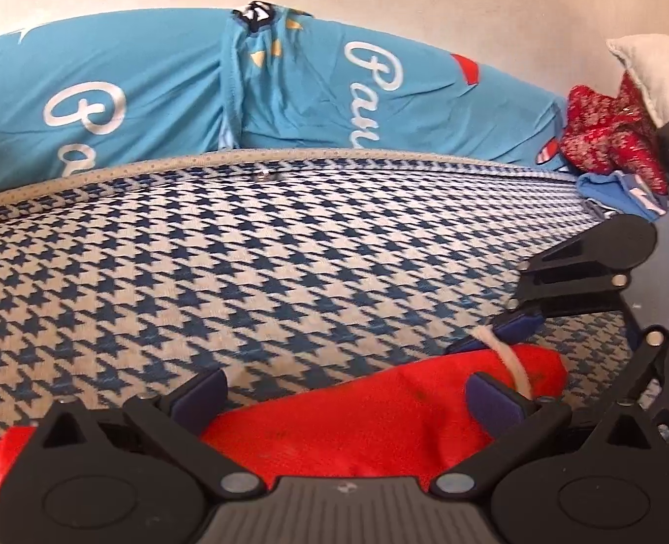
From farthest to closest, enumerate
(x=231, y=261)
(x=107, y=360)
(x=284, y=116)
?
(x=284, y=116) → (x=231, y=261) → (x=107, y=360)

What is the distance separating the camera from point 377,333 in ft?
0.673

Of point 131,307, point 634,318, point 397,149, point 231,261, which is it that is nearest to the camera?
point 634,318

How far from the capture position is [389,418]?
13.0 centimetres

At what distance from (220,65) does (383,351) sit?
0.305 m

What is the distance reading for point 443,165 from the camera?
456 millimetres

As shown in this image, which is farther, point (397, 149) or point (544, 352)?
point (397, 149)

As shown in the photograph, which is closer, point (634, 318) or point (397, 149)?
point (634, 318)

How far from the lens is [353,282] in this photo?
0.774 feet

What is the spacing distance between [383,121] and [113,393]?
40.3 cm

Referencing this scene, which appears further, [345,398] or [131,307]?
[131,307]

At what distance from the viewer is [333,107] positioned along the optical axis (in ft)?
1.257

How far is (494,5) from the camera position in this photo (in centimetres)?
48.9

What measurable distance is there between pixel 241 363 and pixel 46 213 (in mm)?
241

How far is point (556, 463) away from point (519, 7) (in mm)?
788

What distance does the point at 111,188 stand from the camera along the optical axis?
0.282 meters

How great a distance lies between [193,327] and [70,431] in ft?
0.369

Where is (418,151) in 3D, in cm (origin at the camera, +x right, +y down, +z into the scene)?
(11.1, -16.1, 45.9)

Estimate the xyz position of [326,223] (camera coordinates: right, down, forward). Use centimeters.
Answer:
(-0.7, -3.8, 28.6)

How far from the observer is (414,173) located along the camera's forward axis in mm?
418

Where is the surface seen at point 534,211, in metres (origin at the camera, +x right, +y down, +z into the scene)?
(0.257, -0.081, 0.419)

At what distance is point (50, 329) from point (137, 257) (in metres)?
0.077

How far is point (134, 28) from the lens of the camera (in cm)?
26.1
